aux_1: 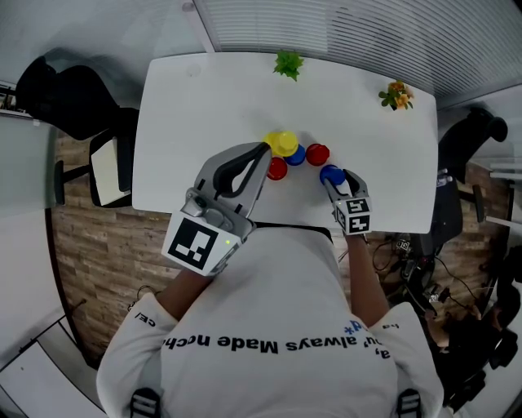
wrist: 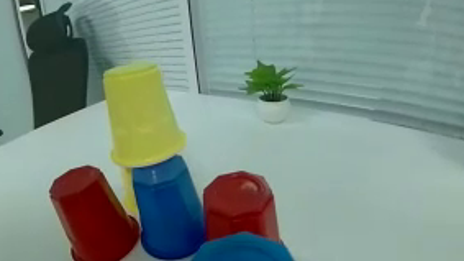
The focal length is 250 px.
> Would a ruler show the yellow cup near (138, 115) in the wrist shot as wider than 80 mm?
no
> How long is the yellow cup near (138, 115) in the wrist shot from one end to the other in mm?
Around 79 mm long.
